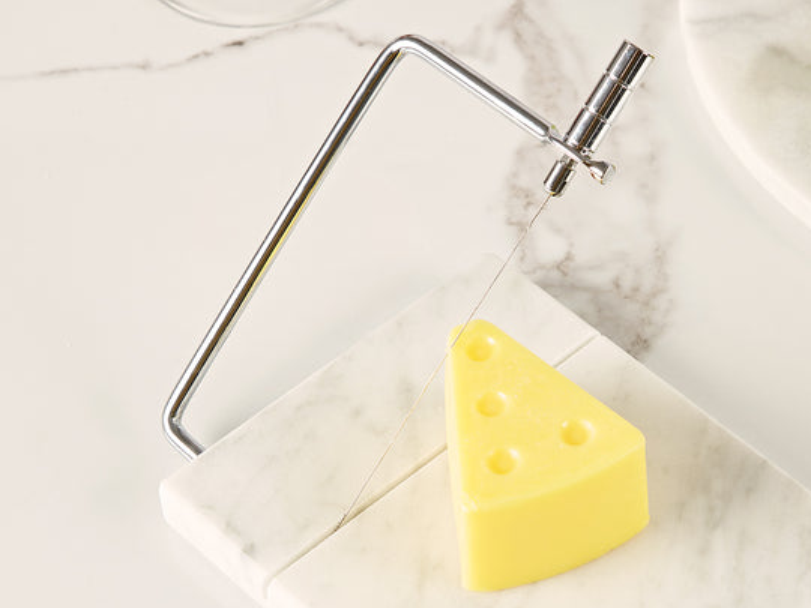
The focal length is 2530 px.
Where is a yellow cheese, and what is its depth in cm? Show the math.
Position in the image: (533, 466)
Opposite edges: (476, 322), (572, 565)
Size in the image = √((572 − 476)² + (565 − 322)²) = 261 px
Physical size ≈ 5.8 cm
Depth = focal length × physical size ÷ size in the image = 2530 × 5.8 ÷ 261 = 56.2 cm
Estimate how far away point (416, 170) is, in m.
0.685
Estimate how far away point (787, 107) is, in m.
0.677
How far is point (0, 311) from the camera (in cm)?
65.2
